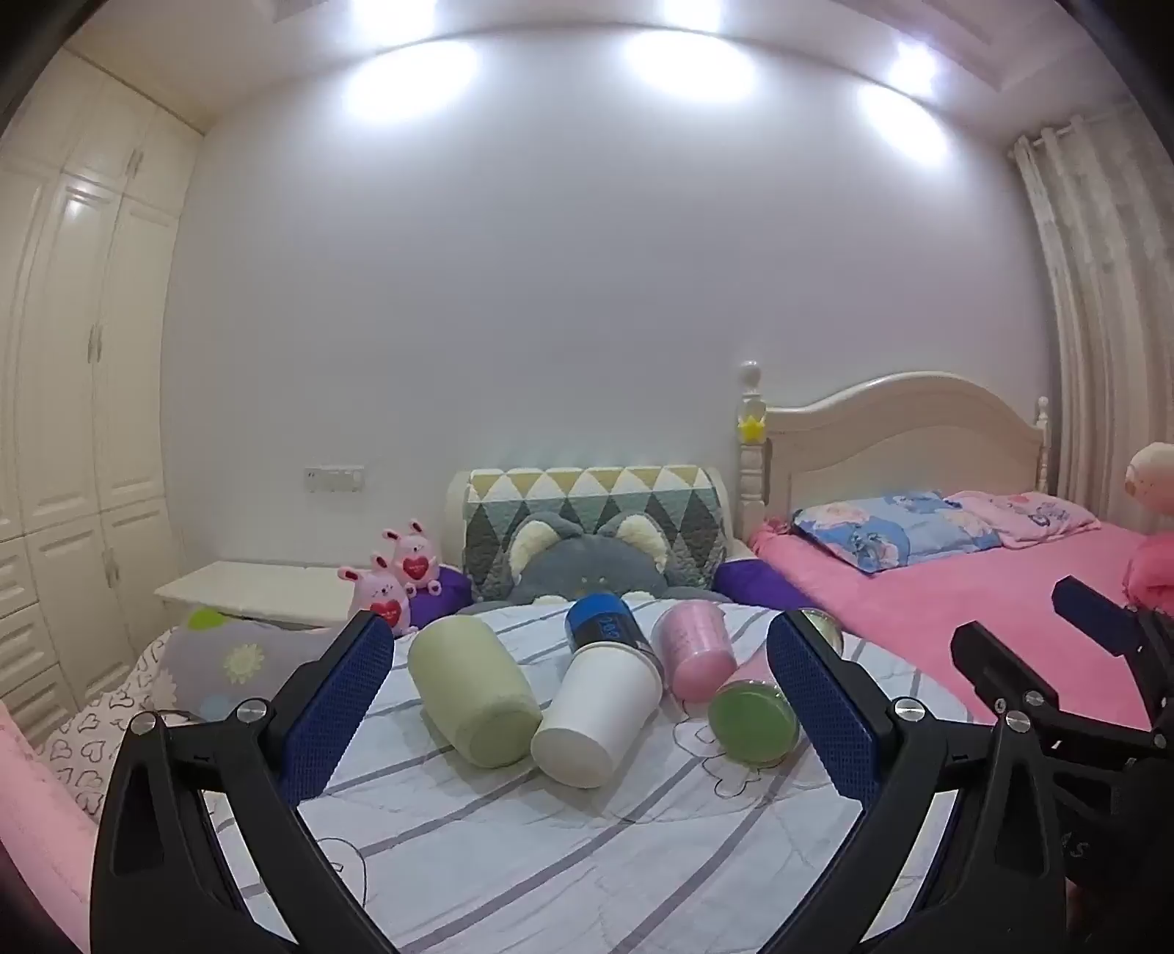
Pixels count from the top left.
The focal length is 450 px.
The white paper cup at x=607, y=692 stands 60mm high.
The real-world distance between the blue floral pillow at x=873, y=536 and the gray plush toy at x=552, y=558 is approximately 811mm.
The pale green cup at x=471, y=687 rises 70mm from the work surface.
